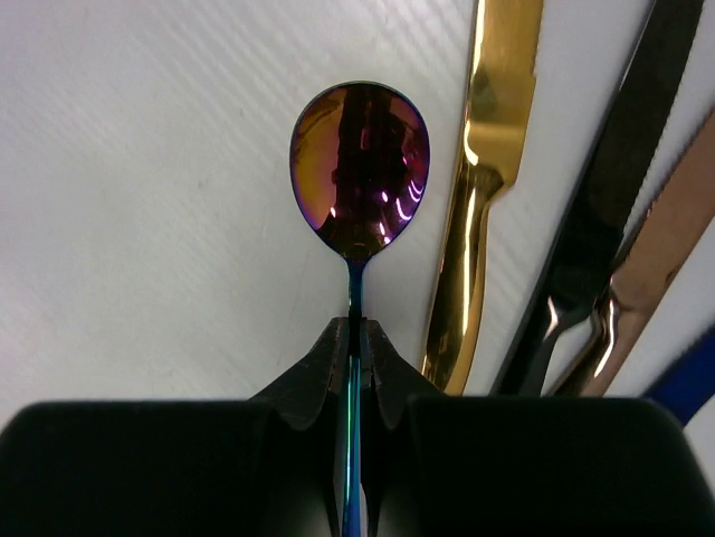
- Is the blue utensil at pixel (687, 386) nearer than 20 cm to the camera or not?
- Yes.
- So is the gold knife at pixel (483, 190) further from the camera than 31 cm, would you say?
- No.
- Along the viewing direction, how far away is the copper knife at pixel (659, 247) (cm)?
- It's roughly 13.8 cm from the lens.
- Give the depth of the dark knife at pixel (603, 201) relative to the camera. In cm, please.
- Approximately 13.3 cm.
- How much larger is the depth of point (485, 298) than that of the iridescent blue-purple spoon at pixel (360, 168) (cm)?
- Roughly 2.5 cm farther from the camera.
